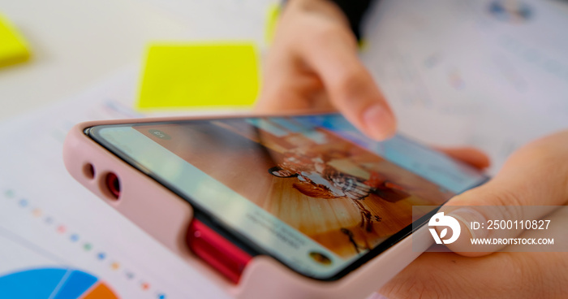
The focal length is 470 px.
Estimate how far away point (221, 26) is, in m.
0.34
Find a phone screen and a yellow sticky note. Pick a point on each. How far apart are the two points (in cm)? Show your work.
Phone screen: pixel (294, 182), depth ~ 14.4 cm
Yellow sticky note: pixel (199, 76), depth ~ 29.5 cm
Gap across the image ~ 7.9 cm
Depth gap = 29.5 - 14.4 = 15.1 cm
Distance = sqrt(gap across the image**2 + depth gap**2) = sqrt(7.9**2 + 15.1**2) = 17.0 cm
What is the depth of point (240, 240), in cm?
11.8
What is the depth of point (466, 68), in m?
0.32
